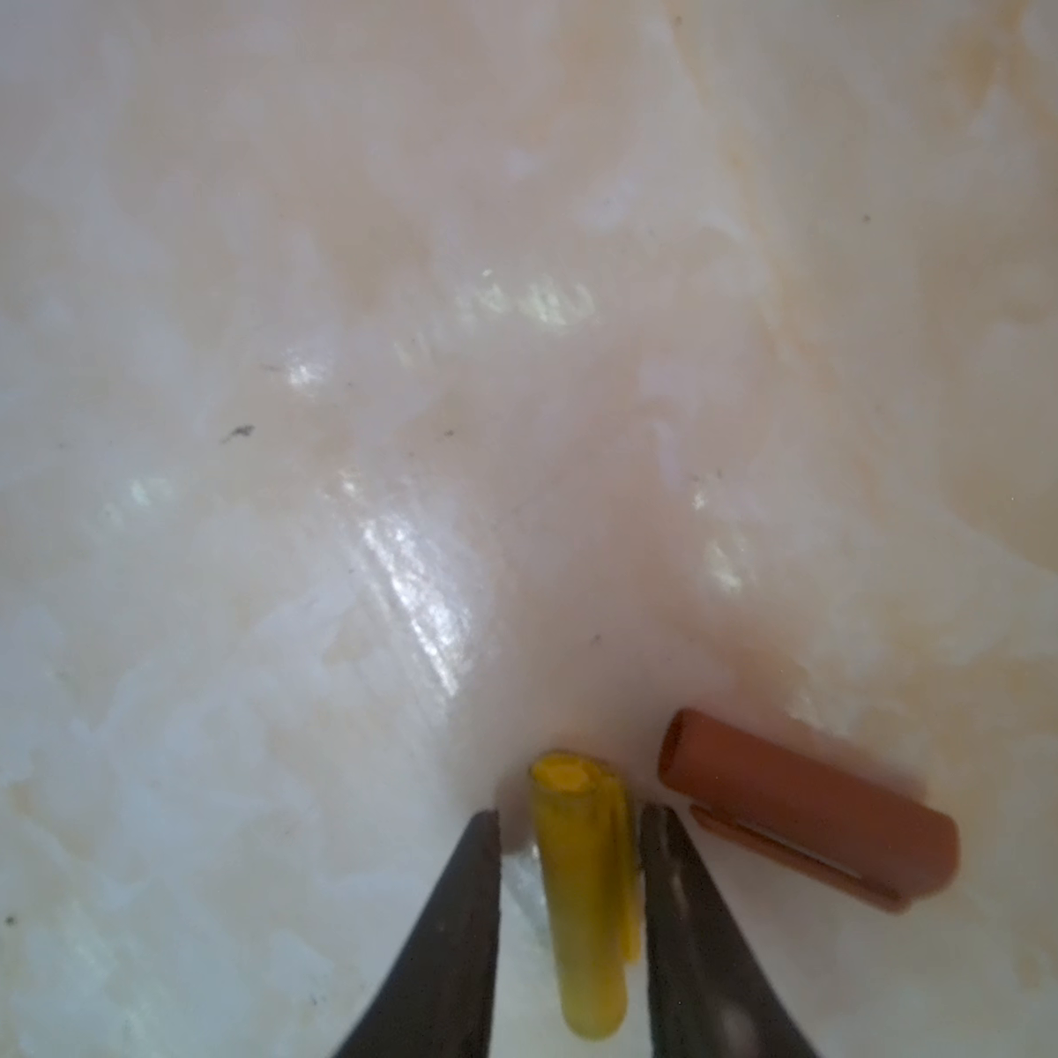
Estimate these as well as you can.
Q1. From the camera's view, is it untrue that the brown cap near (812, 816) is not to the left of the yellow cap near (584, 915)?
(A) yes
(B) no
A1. B

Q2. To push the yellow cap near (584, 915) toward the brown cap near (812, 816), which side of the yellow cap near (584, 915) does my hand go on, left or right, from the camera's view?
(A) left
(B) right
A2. A

